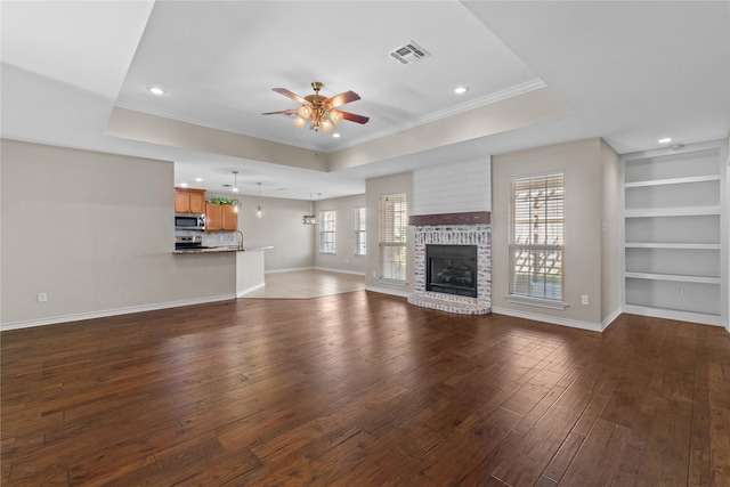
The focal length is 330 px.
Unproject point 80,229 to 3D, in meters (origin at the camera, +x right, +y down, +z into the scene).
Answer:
(-4.33, -0.21, 4.97)

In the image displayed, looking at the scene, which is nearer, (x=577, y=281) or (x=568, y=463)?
(x=568, y=463)

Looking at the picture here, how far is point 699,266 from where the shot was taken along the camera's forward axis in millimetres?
4883

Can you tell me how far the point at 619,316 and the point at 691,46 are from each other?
423cm

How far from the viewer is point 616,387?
279 centimetres

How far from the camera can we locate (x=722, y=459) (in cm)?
190

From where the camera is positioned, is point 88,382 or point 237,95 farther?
point 237,95

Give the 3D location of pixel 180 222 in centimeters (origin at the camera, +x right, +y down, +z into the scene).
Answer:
(-501, -56, 888)

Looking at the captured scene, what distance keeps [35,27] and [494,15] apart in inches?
114

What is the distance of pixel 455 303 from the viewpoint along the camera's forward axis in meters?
5.63

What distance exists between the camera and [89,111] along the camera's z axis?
3.47 metres

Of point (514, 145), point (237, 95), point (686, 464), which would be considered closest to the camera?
point (686, 464)

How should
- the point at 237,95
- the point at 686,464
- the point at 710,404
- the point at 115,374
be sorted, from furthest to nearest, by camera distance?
the point at 237,95
the point at 115,374
the point at 710,404
the point at 686,464

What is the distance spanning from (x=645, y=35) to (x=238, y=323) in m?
5.24

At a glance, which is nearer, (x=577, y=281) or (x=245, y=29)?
(x=245, y=29)

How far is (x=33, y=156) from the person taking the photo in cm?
460

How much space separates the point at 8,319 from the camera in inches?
176

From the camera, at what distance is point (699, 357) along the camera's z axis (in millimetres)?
3471

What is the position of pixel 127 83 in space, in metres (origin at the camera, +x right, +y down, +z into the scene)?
(-2.70, -1.82, 3.71)

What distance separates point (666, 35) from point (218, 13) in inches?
126

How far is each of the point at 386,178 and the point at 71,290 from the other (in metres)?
5.86

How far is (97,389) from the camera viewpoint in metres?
2.76

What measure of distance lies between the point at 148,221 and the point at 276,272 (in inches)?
229
